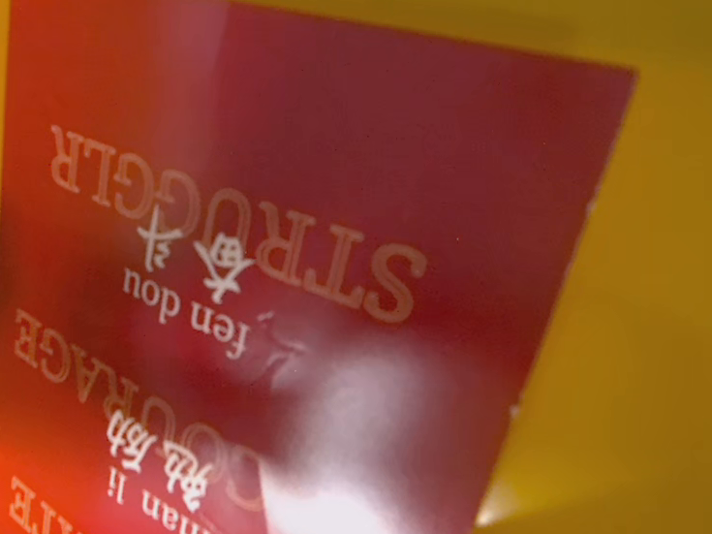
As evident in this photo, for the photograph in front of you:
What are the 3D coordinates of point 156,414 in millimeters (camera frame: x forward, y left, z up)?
(104, 33, -23)

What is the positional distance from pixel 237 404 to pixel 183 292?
1.8 cm

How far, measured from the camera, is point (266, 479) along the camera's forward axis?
0.331 ft

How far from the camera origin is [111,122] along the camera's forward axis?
9.5 cm

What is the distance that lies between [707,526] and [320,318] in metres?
0.051

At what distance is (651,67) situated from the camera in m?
0.089

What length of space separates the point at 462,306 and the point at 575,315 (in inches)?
0.62

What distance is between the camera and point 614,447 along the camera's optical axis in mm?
97

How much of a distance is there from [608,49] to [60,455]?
10.4cm

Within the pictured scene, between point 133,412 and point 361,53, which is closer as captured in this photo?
point 361,53

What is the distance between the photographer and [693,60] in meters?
0.088

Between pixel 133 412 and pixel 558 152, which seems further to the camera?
pixel 133 412

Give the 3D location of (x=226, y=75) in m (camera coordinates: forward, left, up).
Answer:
(0.089, 0.018, 0.025)

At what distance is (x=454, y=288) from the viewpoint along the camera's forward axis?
89 millimetres

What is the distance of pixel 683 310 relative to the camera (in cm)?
9.3

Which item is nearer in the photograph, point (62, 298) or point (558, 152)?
point (558, 152)

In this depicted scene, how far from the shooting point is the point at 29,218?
10.4 cm

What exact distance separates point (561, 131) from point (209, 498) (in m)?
0.070

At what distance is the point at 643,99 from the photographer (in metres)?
0.090

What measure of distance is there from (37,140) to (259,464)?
2.40 inches

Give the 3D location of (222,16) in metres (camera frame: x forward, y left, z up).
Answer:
(0.088, 0.018, 0.032)
